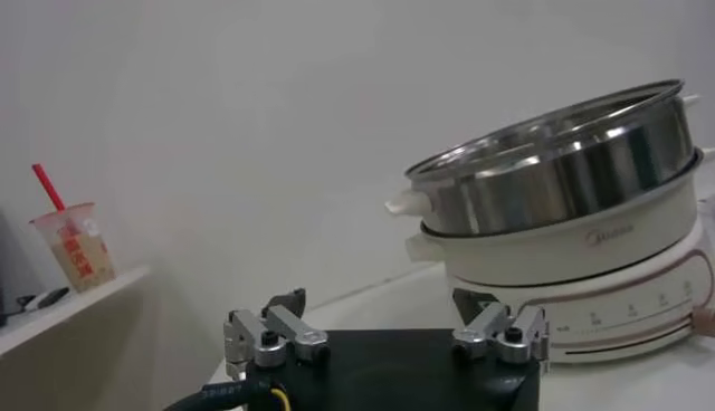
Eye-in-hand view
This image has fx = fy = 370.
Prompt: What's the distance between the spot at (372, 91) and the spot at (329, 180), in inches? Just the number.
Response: 7.6

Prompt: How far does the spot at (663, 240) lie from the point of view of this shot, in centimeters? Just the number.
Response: 32.4

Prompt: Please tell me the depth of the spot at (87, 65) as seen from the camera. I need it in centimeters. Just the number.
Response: 71.8

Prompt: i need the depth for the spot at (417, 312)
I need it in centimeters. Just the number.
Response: 57.4

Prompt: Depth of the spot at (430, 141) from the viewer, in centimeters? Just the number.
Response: 72.7

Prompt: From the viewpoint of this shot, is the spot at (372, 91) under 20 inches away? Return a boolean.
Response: False

